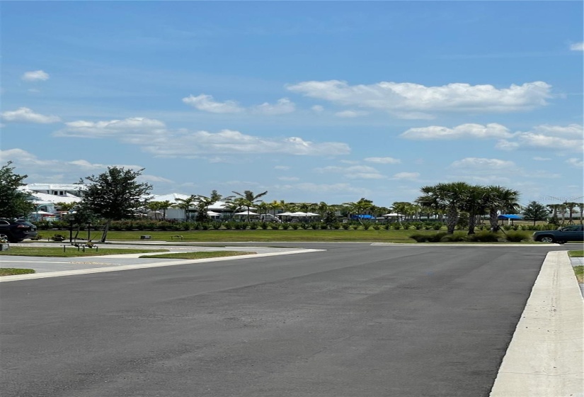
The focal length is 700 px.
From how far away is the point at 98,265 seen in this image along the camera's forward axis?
78.1 feet

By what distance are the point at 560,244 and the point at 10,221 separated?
1352 inches

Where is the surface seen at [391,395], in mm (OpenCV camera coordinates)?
(926, 1841, 6531)

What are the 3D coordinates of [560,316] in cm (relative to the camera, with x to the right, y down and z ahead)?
(453, 199, 1182)

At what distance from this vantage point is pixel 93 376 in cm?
716

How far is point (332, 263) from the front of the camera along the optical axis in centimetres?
2583

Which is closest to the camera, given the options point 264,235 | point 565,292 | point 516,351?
point 516,351

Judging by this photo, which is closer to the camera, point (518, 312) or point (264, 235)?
point (518, 312)

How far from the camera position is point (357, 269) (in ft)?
74.2

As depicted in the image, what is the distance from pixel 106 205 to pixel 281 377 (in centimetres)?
3937

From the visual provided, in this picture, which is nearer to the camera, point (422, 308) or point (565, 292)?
point (422, 308)

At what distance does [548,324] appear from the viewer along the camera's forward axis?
1111 centimetres

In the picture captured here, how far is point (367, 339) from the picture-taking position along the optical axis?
9461 mm

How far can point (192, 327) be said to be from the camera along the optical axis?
10.4 metres

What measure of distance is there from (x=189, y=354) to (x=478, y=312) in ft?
19.8

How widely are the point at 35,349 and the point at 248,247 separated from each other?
32.3 meters

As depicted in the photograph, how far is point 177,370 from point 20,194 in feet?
145

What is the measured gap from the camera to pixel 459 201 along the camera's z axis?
5475 cm

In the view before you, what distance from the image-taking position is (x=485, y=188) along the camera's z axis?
55969 mm

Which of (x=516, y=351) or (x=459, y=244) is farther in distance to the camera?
(x=459, y=244)

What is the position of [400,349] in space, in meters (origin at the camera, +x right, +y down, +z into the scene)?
(1.36, 1.89, 8.78)

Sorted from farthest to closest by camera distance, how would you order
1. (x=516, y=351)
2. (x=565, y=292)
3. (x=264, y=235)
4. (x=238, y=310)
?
1. (x=264, y=235)
2. (x=565, y=292)
3. (x=238, y=310)
4. (x=516, y=351)

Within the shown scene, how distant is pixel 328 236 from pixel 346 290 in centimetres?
4574
